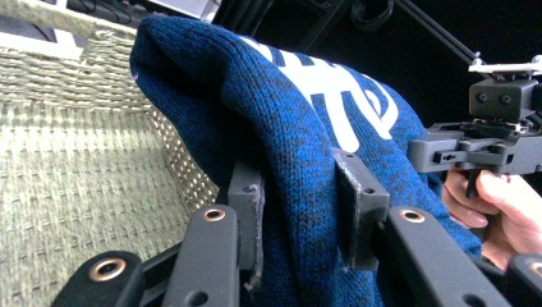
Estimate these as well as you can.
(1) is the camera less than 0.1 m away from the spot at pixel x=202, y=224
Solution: yes
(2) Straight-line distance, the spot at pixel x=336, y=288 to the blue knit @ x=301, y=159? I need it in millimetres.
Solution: 40 mm
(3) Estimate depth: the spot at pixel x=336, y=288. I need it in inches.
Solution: 3.2 in
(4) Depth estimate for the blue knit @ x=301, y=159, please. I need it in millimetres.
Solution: 82 mm
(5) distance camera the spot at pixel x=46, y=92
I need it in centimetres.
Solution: 29.0 cm
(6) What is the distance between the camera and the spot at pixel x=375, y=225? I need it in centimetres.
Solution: 7.4 cm
